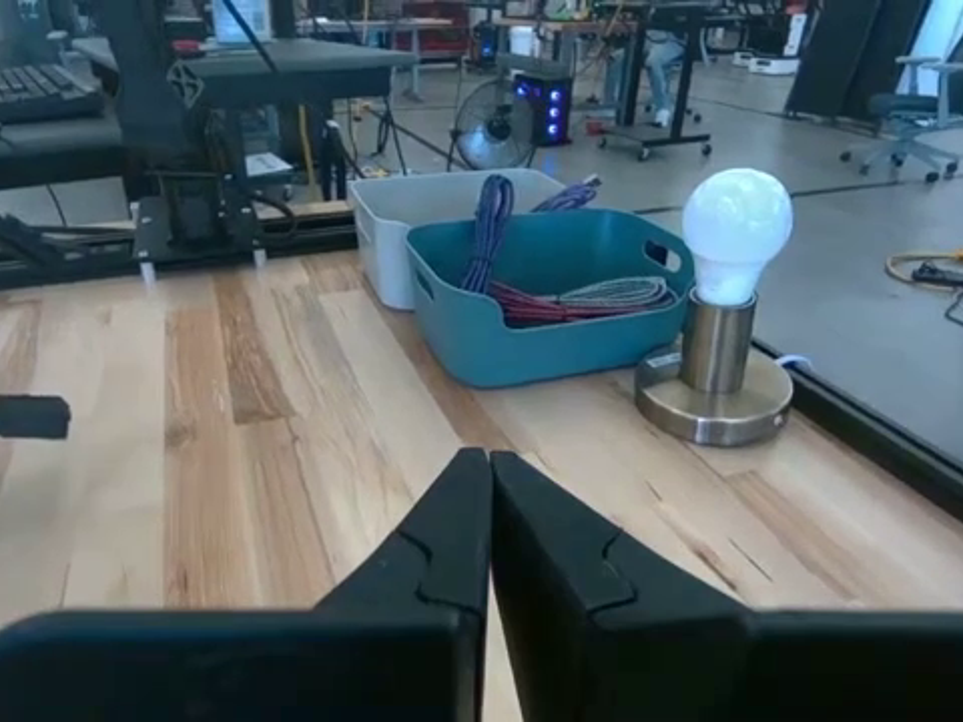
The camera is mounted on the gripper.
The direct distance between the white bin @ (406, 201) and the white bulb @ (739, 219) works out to 35.5 cm.
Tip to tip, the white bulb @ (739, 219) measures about 7.7 cm.
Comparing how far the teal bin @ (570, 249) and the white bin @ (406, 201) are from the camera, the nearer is the teal bin.
